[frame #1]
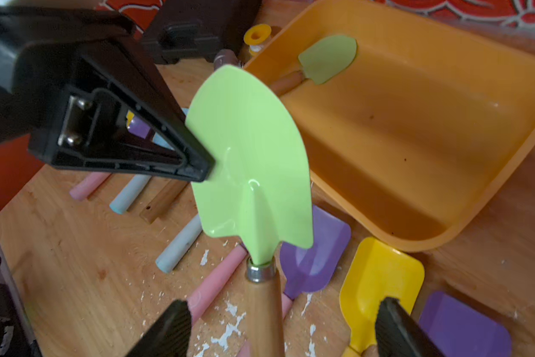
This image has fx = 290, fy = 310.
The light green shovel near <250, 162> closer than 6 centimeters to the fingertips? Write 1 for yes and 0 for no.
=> 0
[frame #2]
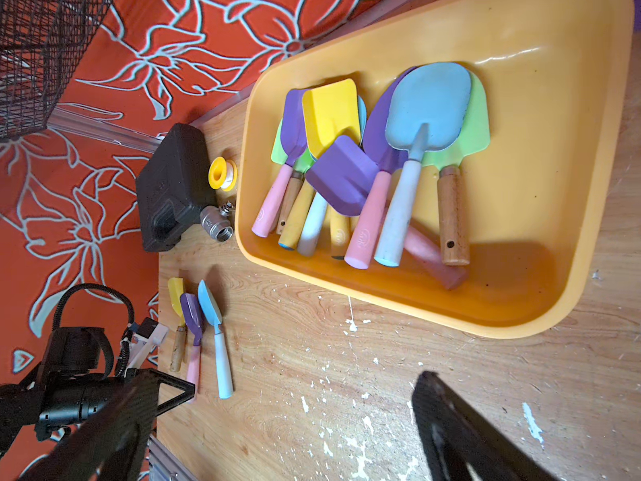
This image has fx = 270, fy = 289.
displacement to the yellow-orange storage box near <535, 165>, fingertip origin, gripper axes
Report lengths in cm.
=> Head 21.6 centimeters to the right, 3.2 centimeters up and 17.5 centimeters forward.
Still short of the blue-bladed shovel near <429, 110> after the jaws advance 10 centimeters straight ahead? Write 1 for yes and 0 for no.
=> 1
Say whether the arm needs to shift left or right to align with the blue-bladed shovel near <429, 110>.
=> I'd say right.
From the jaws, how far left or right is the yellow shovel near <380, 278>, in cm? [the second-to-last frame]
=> Roughly 10.0 centimeters to the right.
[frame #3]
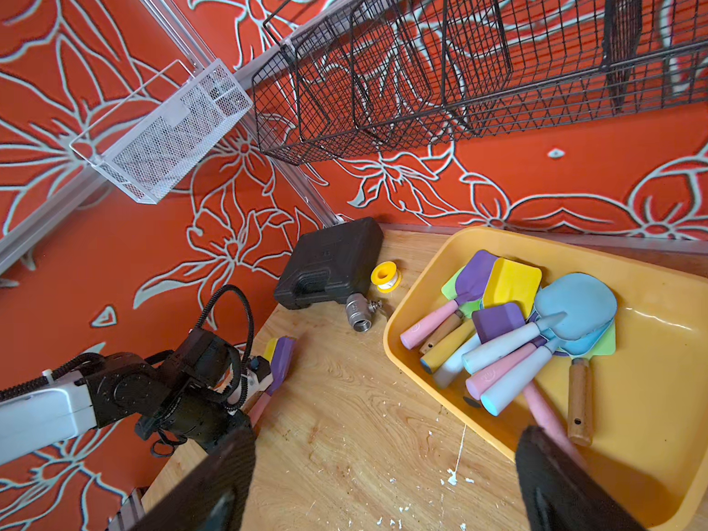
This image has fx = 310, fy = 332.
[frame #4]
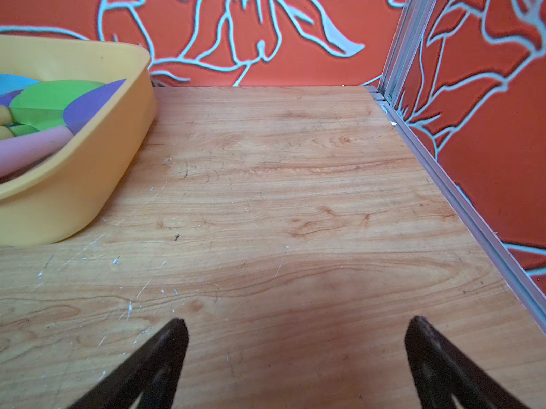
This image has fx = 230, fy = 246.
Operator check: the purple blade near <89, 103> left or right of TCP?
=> Easy: left.
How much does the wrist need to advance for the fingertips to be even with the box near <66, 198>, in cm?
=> Around 9.2 centimeters forward.
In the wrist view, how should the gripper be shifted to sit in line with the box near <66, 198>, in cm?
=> 17.7 centimeters to the left and 1.1 centimeters up, then it's aligned.
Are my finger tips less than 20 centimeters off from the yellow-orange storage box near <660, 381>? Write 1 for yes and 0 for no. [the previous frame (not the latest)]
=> 0
